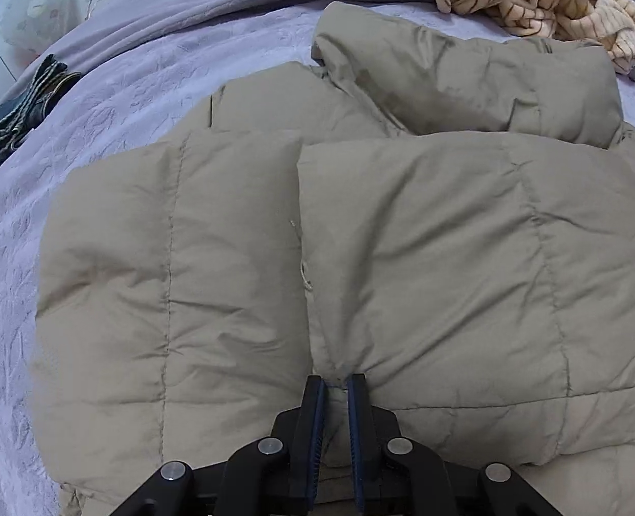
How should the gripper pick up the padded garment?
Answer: Pinch a fold of the fabric gently and lift slowly so it doesn't snag or tear.
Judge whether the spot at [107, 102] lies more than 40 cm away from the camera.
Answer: No.
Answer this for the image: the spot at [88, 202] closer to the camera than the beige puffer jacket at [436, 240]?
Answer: No.
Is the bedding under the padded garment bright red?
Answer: No, the bedding under it is pale lavender.
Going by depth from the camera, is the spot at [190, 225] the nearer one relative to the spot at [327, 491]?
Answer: No.
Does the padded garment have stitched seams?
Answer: Yes, it does.
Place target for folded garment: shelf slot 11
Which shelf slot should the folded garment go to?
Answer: The folded garment should go to shelf slot 11.
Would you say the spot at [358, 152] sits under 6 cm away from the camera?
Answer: No.
